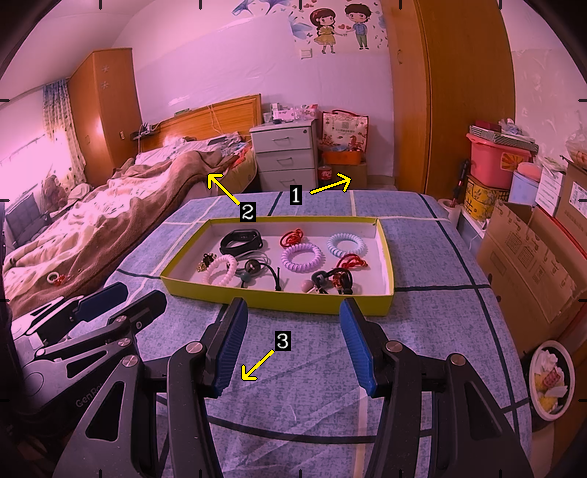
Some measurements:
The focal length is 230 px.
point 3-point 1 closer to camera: point 3
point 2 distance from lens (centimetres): 103.0
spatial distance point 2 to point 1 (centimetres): 104.1
